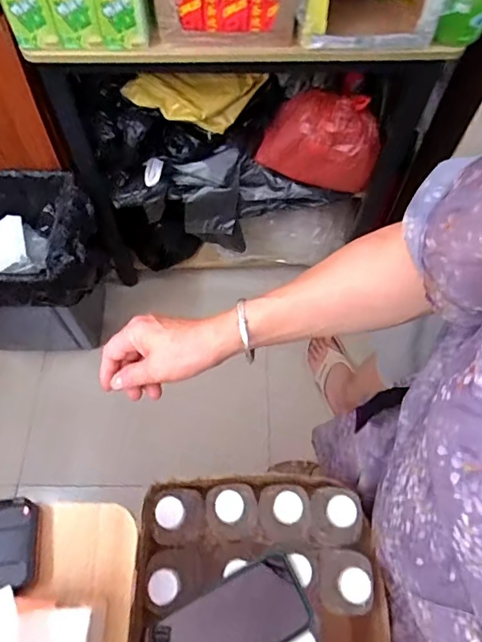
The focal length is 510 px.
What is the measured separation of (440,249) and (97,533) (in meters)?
0.38

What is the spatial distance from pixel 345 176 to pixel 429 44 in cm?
34.7

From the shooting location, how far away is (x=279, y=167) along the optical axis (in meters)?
1.09

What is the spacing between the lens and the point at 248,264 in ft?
4.71

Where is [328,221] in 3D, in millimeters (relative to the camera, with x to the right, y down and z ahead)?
(228, -264, 1306)

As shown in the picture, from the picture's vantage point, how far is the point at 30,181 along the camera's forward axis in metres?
1.06

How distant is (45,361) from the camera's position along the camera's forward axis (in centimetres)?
142.8

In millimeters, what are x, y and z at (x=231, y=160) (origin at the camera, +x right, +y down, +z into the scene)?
(-20, -345, 1055)

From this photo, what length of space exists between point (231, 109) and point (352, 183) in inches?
12.28

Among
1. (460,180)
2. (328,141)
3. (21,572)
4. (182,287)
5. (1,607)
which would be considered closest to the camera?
(460,180)

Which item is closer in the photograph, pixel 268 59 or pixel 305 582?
pixel 305 582

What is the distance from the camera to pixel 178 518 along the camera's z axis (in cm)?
57.7

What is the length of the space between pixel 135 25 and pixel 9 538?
2.219ft

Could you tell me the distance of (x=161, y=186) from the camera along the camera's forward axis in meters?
1.10

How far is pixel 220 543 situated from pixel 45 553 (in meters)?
0.22

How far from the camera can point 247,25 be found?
72.7cm

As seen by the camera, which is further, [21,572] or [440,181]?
[21,572]

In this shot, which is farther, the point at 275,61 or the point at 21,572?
the point at 275,61

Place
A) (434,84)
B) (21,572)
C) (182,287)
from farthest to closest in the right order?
(182,287) → (434,84) → (21,572)

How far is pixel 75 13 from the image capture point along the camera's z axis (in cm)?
69.3

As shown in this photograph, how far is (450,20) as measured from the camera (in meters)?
0.71

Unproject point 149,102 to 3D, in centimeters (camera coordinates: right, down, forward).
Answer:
(-18.5, -44.6, 99.1)

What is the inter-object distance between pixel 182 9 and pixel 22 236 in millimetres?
626
